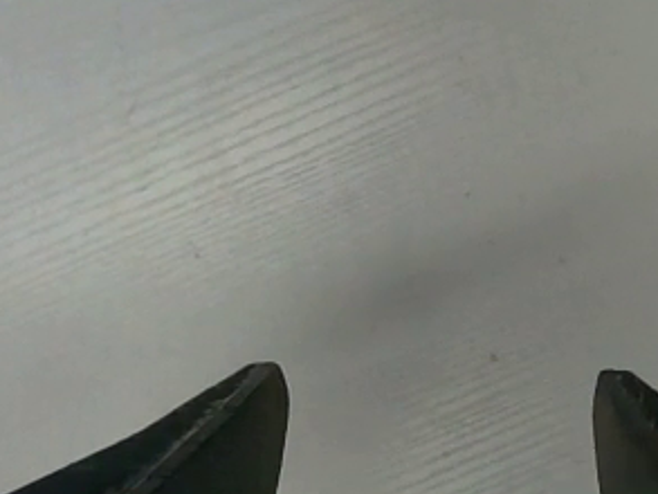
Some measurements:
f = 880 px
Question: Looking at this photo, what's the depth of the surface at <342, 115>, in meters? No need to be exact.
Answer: 0.29 meters

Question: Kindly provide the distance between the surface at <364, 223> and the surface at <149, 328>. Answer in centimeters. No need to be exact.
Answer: 8 centimeters

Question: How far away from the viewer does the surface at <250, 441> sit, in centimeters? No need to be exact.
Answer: 13 centimeters

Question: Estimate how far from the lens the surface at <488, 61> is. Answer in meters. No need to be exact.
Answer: 0.28 meters

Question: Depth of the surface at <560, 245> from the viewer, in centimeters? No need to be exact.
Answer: 29 centimeters

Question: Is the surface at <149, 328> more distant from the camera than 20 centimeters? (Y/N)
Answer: Y

